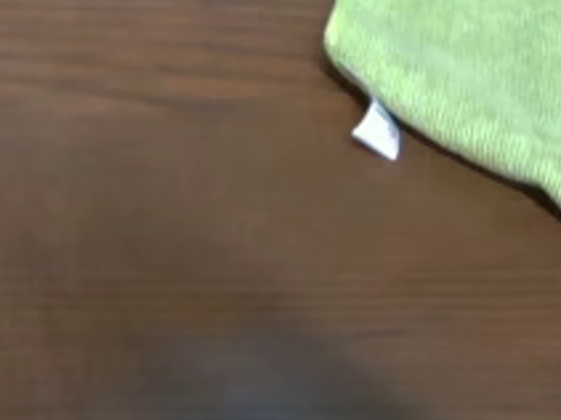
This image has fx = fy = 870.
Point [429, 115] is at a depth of 12 inches.
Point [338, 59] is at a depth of 13 inches.
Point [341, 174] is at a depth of 12 inches.
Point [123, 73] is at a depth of 13 inches.
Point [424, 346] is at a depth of 11 inches.
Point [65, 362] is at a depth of 10 inches.
